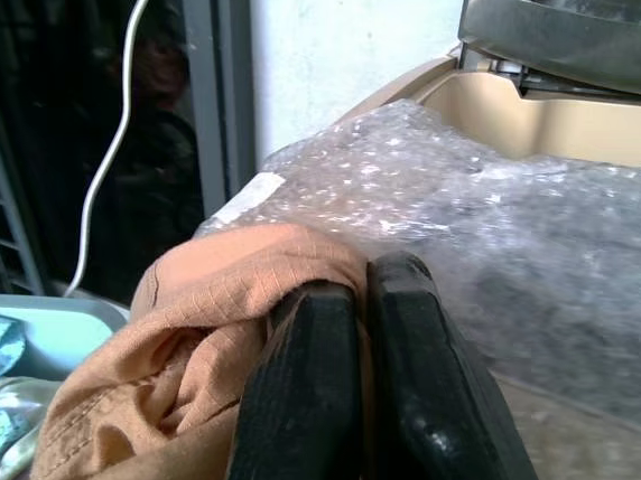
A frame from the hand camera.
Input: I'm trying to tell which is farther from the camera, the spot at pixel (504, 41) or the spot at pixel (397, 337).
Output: spot at pixel (504, 41)
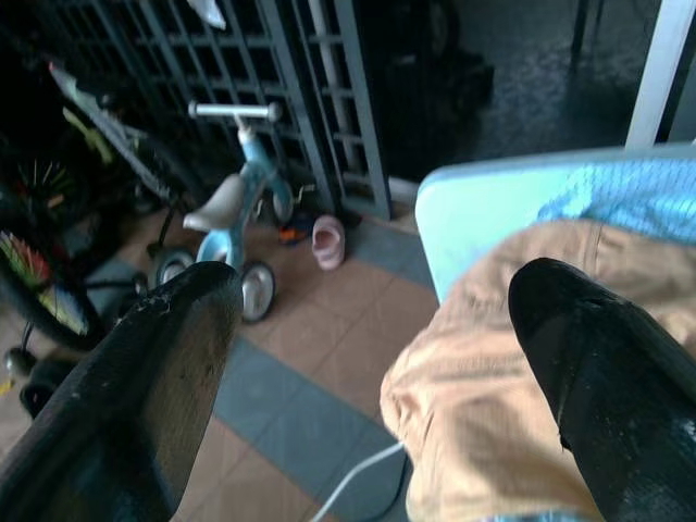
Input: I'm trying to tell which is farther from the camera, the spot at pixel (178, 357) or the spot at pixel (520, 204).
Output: spot at pixel (520, 204)
